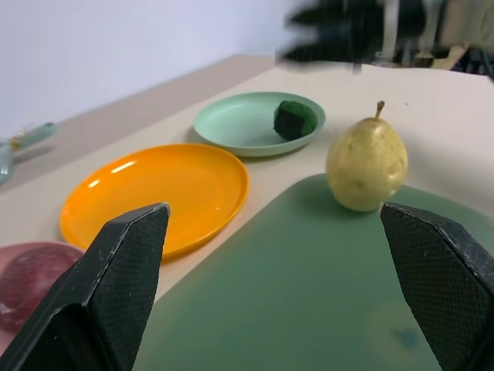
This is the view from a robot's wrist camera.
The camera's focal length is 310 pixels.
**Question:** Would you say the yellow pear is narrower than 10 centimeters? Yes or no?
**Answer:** Yes.

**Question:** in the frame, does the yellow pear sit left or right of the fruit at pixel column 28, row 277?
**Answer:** Right.

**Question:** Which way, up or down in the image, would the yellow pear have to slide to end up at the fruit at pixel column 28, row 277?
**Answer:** Down.

